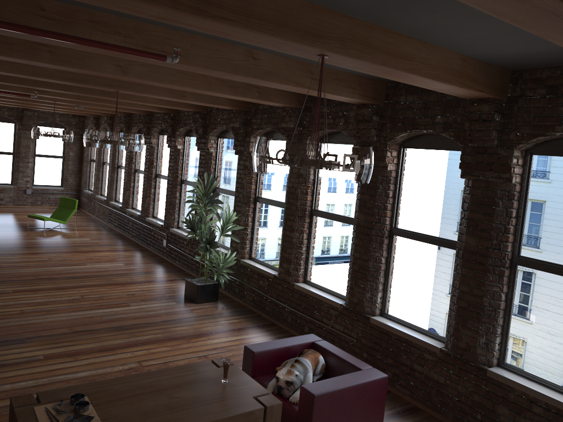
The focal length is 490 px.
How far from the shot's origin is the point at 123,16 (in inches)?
147

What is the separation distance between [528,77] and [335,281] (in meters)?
3.39

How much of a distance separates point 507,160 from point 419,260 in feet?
4.99

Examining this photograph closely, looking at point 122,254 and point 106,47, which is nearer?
point 106,47

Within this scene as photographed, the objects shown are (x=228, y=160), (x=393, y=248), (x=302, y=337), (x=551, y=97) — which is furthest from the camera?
(x=228, y=160)

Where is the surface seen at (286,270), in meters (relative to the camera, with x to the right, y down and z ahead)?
(0.07, 1.17, 6.98)

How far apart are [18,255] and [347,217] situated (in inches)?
273

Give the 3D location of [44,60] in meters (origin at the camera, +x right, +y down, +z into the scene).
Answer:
(-2.34, -1.26, 4.80)

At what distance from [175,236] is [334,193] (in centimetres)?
477

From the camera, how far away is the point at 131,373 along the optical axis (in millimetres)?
5157

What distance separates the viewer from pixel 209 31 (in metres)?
2.85

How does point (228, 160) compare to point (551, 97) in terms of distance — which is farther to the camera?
point (228, 160)

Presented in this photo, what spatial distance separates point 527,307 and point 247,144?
4.85 metres

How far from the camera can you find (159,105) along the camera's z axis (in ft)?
28.0

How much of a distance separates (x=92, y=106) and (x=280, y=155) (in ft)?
29.3

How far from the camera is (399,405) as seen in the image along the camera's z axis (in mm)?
5012

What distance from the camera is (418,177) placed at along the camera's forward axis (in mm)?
5407

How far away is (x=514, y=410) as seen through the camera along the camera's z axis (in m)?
4.23

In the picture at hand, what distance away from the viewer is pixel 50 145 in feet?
53.2

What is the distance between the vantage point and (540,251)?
14.1ft

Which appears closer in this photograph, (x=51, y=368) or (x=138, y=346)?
(x=51, y=368)

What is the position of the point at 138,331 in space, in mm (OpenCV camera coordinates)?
(-1851, 1857, 6318)

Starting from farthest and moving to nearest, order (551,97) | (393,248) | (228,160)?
(228,160), (393,248), (551,97)
